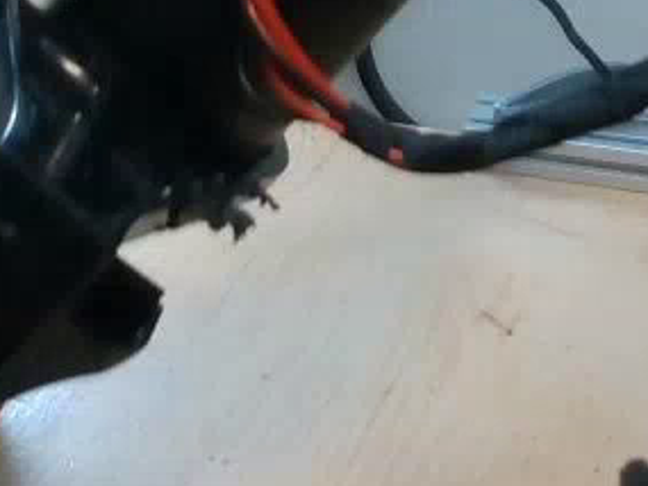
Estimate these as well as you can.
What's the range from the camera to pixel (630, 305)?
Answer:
Pixel (630, 305) sits about 550 millimetres away.
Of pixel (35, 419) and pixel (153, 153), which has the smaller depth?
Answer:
The nearer one is pixel (153, 153).
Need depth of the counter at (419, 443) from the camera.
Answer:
Estimated at 474 millimetres.
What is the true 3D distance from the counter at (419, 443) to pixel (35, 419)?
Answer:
Approximately 134 millimetres.
